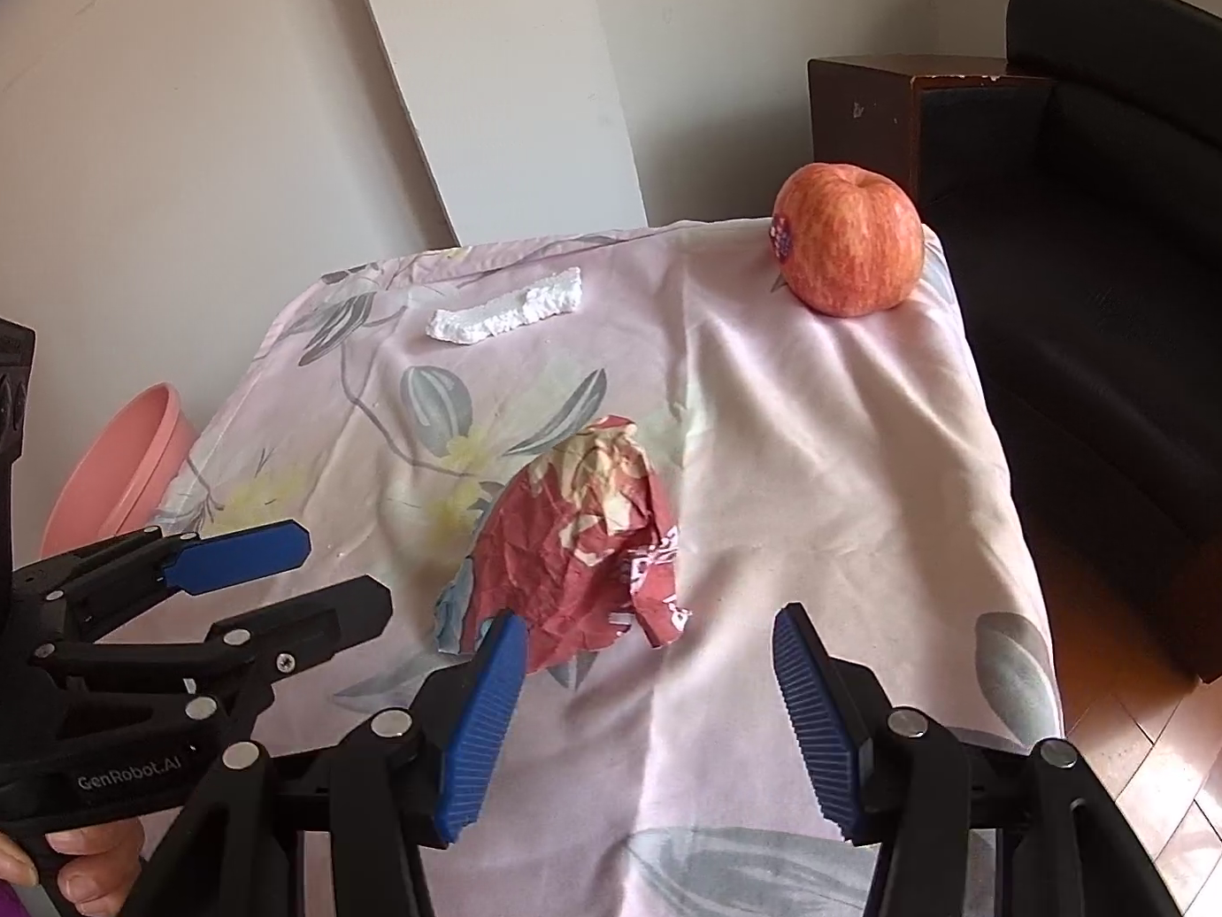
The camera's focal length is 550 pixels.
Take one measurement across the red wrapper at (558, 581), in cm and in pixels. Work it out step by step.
Real size ≈ 6.1 cm
Endpoints: (534, 461), (574, 656)
Size in the image = √((574 - 534)² + (656 - 461)²) = 199 px
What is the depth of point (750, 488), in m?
0.206
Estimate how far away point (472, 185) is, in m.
0.602
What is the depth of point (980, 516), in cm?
16.1
